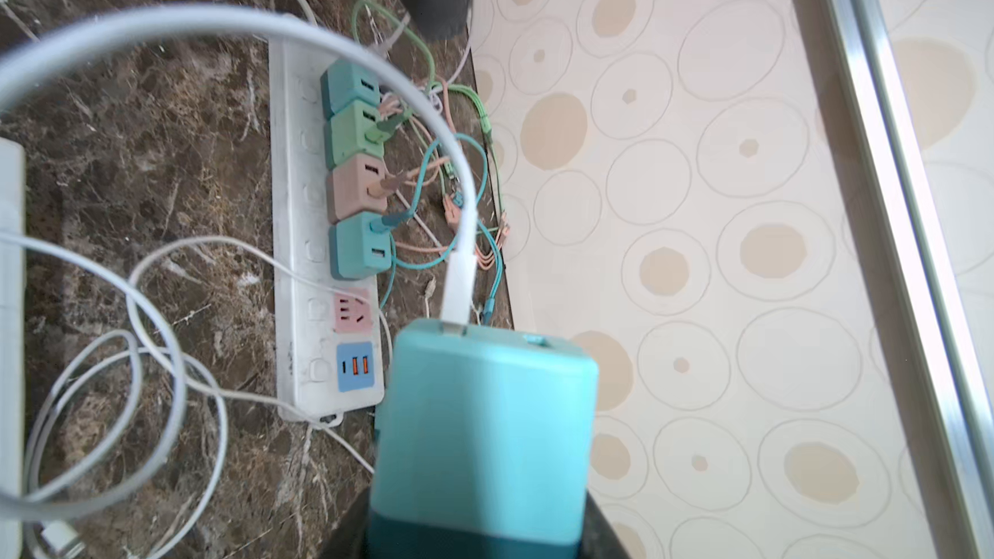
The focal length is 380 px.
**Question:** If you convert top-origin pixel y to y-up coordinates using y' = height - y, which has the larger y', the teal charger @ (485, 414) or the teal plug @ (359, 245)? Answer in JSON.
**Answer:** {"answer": "the teal plug"}

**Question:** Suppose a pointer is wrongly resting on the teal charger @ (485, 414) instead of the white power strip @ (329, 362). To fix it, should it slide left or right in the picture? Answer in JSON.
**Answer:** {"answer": "left"}

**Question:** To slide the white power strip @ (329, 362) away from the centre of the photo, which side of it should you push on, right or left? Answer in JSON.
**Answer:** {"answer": "right"}

